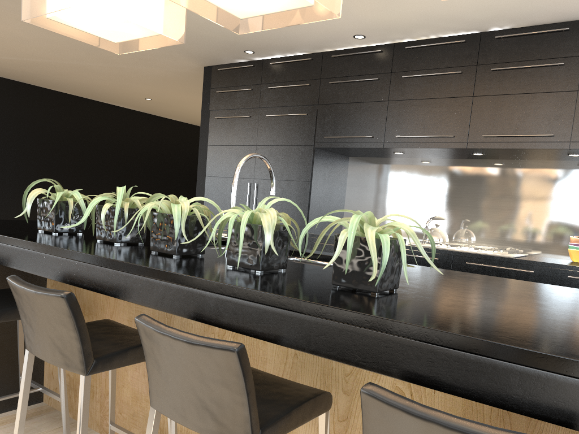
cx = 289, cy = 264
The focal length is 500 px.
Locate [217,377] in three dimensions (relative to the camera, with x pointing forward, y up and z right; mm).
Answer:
(1188, -268, -172)

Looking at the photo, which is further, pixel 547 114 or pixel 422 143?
pixel 422 143

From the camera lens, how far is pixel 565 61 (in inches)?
138

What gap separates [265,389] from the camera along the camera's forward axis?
1.48 metres

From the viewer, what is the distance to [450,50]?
397 cm

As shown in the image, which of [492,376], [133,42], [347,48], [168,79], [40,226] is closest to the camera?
[492,376]

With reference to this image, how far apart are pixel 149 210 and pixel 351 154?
3.64 meters

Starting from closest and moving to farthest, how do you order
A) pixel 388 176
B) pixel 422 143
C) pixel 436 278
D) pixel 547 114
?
pixel 436 278 < pixel 547 114 < pixel 422 143 < pixel 388 176

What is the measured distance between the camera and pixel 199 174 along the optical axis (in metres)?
5.67

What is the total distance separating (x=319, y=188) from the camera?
16.1ft

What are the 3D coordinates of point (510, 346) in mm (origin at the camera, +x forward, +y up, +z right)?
(890, -145, 395)

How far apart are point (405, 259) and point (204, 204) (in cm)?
459

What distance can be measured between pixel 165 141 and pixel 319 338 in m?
9.13

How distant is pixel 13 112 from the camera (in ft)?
23.8

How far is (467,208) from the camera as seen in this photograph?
15.2 feet

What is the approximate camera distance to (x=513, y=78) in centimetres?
371

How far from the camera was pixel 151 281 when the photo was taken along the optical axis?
145 cm

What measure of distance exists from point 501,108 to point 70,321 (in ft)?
11.4

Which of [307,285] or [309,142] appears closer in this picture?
[307,285]

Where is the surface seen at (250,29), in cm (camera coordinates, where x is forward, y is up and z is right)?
(226, 107, -18)

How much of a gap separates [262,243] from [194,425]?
0.55m

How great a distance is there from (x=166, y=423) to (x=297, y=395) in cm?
113

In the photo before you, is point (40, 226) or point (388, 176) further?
point (388, 176)
